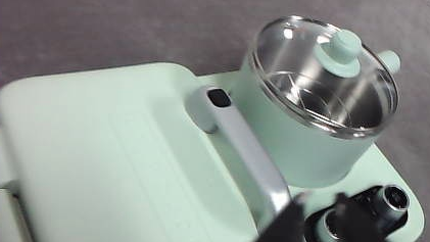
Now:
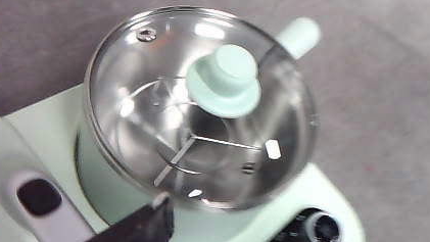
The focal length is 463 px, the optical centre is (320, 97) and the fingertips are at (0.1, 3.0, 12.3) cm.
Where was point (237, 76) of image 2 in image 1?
[351, 46]
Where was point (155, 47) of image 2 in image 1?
[292, 43]
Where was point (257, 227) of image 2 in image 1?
[342, 185]
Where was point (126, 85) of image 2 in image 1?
[272, 62]
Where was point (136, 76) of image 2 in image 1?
[278, 58]
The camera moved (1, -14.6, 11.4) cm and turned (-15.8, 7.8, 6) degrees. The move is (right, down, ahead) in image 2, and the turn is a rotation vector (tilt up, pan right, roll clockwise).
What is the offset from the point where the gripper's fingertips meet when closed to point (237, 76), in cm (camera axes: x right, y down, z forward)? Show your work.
In image 1: (351, 46)
Lens distortion: small
Without the rotation = (351, 46) rotated by (15.8, -7.8, -6) degrees = (275, -91)
Disparity in y = -91 − 76 = -167 px
Pixels from centre = -91 − 97 = -188 px
Depth = (focal length × move down − pixels from centre × move ahead) ÷ disparity = (463 × (-14.6) − (-188) × 11.4) ÷ (-167) = (-6759.8 − (-2143.2)) ÷ (-167) = -4616.6 ÷ (-167) = 27.6 cm
Right of the camera = (x − centre x) × depth ÷ focal length = (237 − 320) × 27.6 ÷ 463 = -4.9 cm
Down from the camera = (y − centre y) × depth ÷ focal length = (76 − 97) × 27.6 ÷ 463 = -1.3 cm
From the fingertips = (right, down, depth) − fingertips = (-4.9, -1.3, 27.6) − (0.1, 3.0, 12.3) = (-5.0, -4.3, 15.3) cm
Between the fingers? no
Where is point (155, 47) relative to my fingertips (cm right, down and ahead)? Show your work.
In image 1: (292, 43)
Lens distortion: small
Without the rotation = (292, 43) rotated by (15.8, -7.8, -6) degrees = (210, -90)
Disparity in y = -90 − 47 = -137 px
Pixels from centre = -90 − 97 = -187 px
Depth = (focal length × move down − pixels from centre × move ahead) ÷ disparity = (463 × (-14.6) − (-187) × 11.4) ÷ (-137) = (-6759.8 − (-2131.8)) ÷ (-137) = -4628 ÷ (-137) = 33.8 cm
Right of the camera ≈ -11.9 cm
Down from the camera ≈ -3.6 cm
From the fingertips = (right, down, depth) − fingertips = (-11.9, -3.6, 33.8) − (0.1, 3.0, 12.3) = (-12.0, -6.6, 21.5) cm
Between the fingers? no
